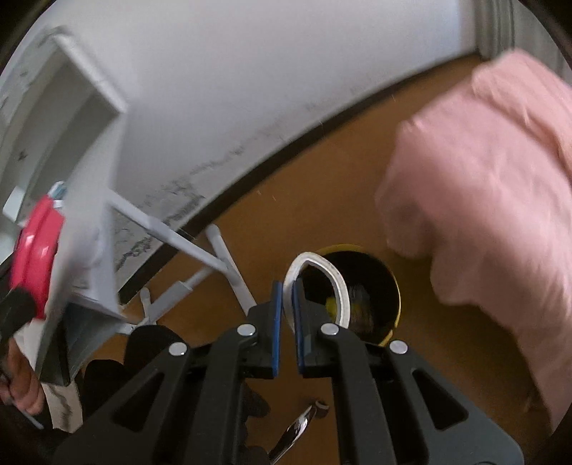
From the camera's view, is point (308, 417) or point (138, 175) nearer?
point (308, 417)

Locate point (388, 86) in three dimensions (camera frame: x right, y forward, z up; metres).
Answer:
(0.560, 0.925, 0.822)

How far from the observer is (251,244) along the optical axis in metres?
0.85

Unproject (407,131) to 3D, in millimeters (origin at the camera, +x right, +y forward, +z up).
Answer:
(229, 341, 197)

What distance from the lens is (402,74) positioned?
0.90 metres

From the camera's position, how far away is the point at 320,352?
7.2cm

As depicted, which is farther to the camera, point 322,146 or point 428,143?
point 322,146

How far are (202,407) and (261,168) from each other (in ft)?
3.13

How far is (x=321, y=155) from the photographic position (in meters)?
0.94

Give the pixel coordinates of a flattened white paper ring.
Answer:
(316, 283)

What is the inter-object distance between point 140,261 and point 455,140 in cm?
121.7

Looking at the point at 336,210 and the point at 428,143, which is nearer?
the point at 428,143

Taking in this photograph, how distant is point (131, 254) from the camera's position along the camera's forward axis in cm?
82.6

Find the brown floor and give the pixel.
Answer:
(322,179)

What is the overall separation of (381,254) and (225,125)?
705 mm

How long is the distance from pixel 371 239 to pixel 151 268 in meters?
0.99

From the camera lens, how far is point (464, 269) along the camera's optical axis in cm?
26.0

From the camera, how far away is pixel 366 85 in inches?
34.27

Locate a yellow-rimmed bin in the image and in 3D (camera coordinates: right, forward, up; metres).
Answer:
[395, 297], at (0.220, 0.396, -0.129)

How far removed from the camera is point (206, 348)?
7.3cm
